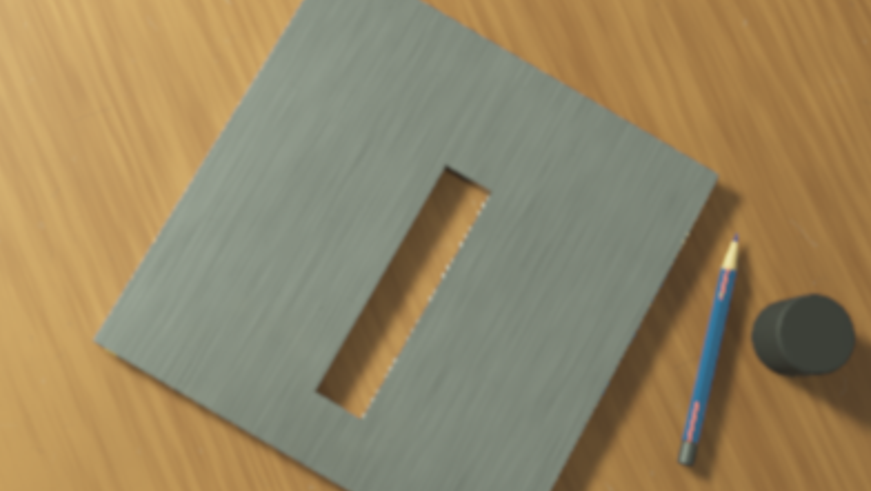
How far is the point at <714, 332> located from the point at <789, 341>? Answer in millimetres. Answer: 32 millimeters.
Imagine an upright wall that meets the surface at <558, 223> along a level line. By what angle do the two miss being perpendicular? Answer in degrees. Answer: 0°.
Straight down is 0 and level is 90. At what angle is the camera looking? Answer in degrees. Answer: 13°.
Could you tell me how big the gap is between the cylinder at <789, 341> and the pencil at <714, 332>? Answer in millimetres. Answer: 14 millimeters.
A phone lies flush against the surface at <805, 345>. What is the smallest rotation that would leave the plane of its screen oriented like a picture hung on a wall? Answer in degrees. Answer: 90°.
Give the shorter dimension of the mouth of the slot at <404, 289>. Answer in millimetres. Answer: 25 millimeters.
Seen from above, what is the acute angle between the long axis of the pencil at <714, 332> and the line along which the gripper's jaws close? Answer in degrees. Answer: 74°.
